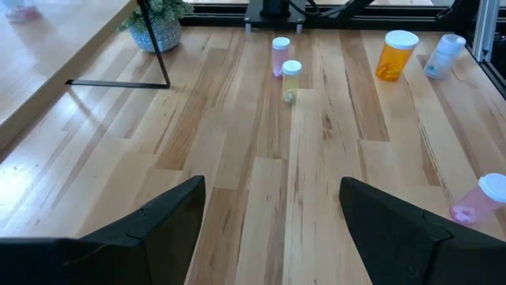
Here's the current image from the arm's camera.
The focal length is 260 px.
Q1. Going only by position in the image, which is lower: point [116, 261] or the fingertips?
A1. Point [116, 261] is lower in the image.

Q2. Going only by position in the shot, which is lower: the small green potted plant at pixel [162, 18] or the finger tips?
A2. The finger tips are lower in the shot.

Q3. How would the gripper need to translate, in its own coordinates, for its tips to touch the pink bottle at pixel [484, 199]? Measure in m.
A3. Go 0.196 m right, 0.068 m down and 0.102 m forward.

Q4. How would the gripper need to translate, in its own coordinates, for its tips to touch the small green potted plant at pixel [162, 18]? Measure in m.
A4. Go 0.169 m left, 0.110 m up and 0.384 m forward.

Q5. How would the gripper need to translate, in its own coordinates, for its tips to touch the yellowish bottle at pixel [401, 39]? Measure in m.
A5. Go 0.205 m right, 0.073 m up and 0.309 m forward.

